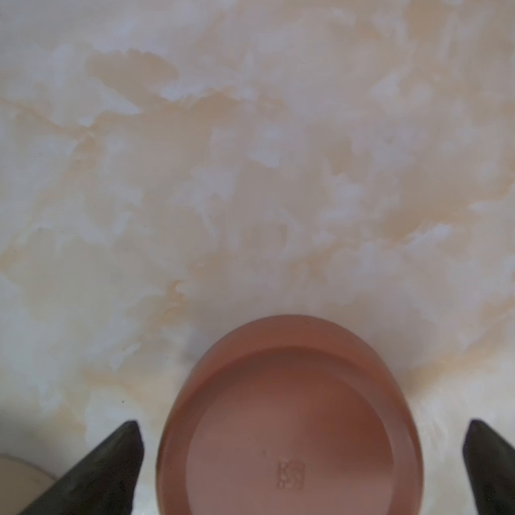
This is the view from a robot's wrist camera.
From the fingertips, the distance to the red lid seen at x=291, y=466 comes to 1 centimetre.
